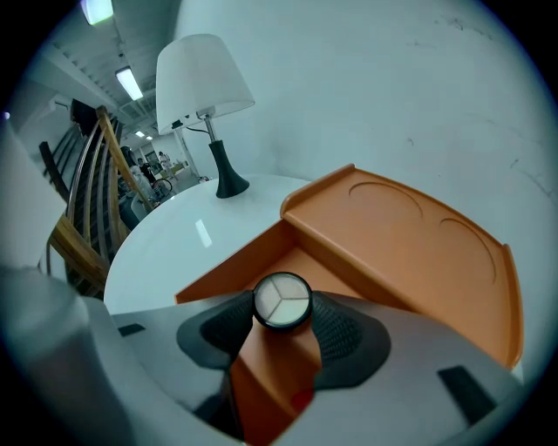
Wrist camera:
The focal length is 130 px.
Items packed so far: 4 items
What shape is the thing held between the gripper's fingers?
It is round.
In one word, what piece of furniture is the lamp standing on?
Table
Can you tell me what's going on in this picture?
A gripper holds a small round object with a black rim and pale wedge-shaped sections over an open orange box on a white table, with a lamp nearby.
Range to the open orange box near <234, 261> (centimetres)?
11.0 centimetres
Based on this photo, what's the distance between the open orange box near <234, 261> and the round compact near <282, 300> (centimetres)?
5.2 centimetres
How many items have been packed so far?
So far, 4 items have been packed.
